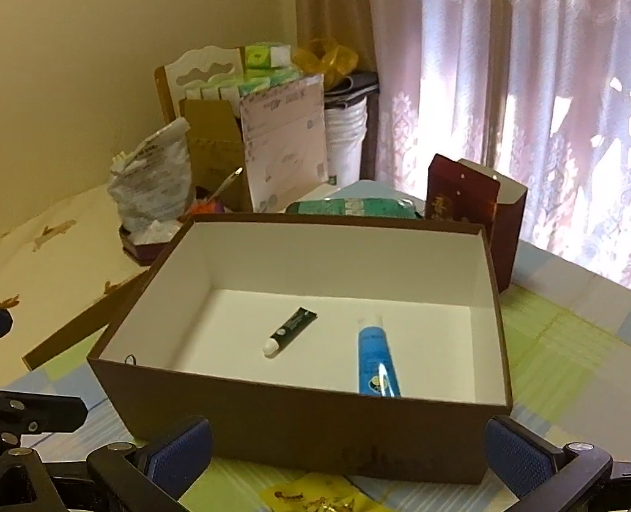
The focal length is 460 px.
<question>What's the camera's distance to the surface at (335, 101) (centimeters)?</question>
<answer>about 151.6 centimeters</answer>
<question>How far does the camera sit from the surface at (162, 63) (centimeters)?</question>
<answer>about 167.5 centimeters</answer>
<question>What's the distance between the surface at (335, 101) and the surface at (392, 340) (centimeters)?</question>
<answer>about 120.1 centimeters</answer>
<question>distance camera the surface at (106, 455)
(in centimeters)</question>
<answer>about 8.3 centimeters</answer>
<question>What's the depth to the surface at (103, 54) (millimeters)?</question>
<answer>about 1486 millimeters</answer>
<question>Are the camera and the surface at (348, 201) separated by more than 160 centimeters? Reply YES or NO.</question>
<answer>NO</answer>
